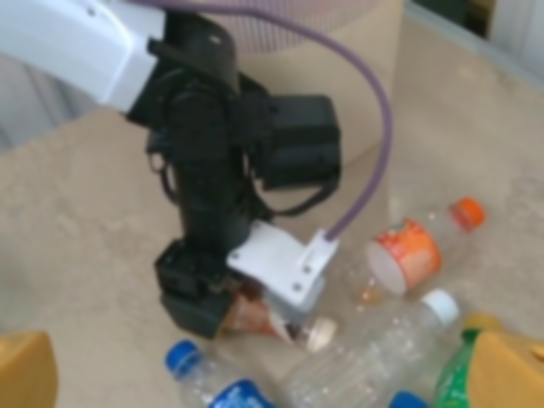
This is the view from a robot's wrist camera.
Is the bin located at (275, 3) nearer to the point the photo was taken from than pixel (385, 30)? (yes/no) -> yes
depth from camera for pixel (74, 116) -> about 838 millimetres
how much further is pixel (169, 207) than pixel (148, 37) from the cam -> about 326 millimetres
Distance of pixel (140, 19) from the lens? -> about 308 millimetres
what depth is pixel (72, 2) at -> about 287 millimetres
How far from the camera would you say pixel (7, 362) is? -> about 79 millimetres
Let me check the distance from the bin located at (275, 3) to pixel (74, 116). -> about 518 millimetres
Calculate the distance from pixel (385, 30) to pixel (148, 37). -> about 299 millimetres
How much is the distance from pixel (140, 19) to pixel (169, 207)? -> about 343 millimetres
